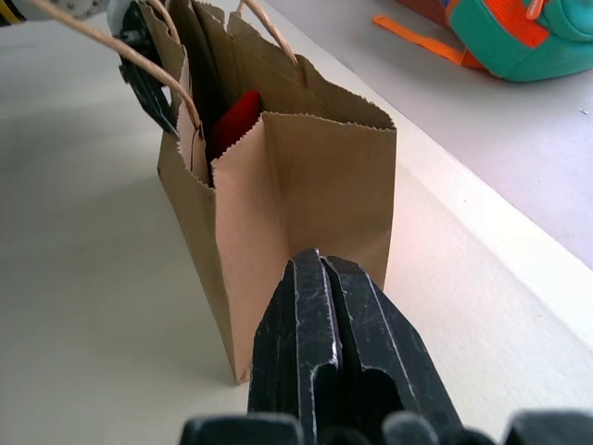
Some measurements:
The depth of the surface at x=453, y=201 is 11.1in.
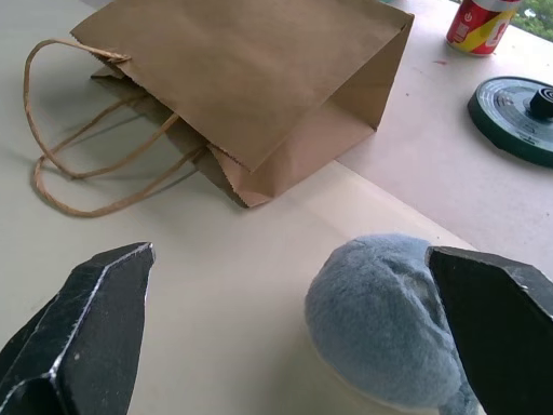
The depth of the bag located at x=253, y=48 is 10.5in.
